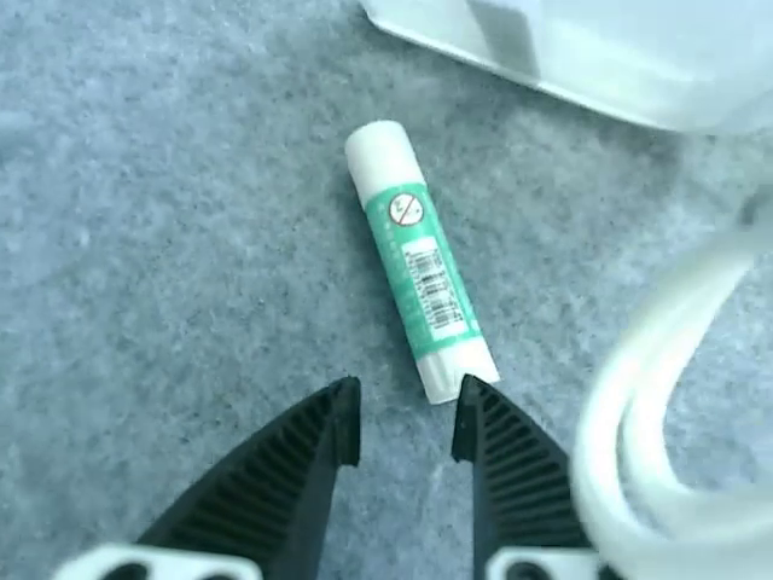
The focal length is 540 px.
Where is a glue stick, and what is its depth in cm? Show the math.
Pixel: (449, 347)
Endpoints: (387, 271), (448, 247)
Span in the image = √((448 − 387)² + (271 − 247)²) = 66 px
True span ≈ 1.8 cm
Depth = focal length × true span ÷ span in the image = 540 × 1.8 ÷ 66 = 14.7 cm
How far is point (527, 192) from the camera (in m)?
0.171
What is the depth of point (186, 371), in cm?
15.5
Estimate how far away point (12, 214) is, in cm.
16.9
